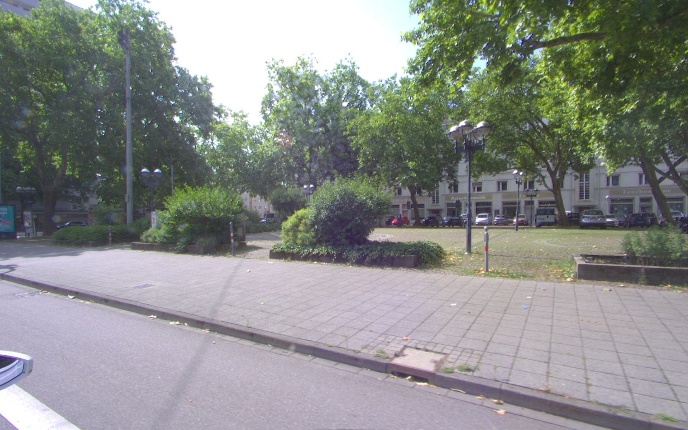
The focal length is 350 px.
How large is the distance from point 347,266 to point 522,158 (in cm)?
3679

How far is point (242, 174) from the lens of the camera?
55.7 m

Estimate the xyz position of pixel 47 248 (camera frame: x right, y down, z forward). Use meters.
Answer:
(-13.98, 1.20, 16.54)

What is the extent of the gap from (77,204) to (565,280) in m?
80.5

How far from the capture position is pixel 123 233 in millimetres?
18441

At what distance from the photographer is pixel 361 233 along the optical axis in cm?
1033

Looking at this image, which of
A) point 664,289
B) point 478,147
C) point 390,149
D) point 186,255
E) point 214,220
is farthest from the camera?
point 390,149

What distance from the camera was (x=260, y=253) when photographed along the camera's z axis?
41.2 ft

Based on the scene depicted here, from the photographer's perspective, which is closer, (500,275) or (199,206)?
(500,275)

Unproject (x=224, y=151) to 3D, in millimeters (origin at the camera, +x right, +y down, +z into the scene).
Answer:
(-17857, -10073, 52582)

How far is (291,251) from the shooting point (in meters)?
10.6

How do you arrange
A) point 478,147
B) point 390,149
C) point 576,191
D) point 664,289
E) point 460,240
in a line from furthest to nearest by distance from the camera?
point 576,191, point 390,149, point 460,240, point 478,147, point 664,289

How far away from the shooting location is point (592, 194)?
5005 centimetres

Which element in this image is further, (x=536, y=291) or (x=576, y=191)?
(x=576, y=191)

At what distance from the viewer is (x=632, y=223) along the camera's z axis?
34.9 meters

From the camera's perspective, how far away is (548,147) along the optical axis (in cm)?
3850

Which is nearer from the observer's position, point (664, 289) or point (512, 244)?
point (664, 289)

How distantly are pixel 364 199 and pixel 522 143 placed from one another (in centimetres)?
3468

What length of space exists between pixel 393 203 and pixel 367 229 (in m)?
1.05

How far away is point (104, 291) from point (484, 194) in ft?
190

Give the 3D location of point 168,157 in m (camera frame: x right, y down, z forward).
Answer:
(-17.00, -5.90, 33.96)

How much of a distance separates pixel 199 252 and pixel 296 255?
14.9 ft

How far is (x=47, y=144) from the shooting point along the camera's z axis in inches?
1403
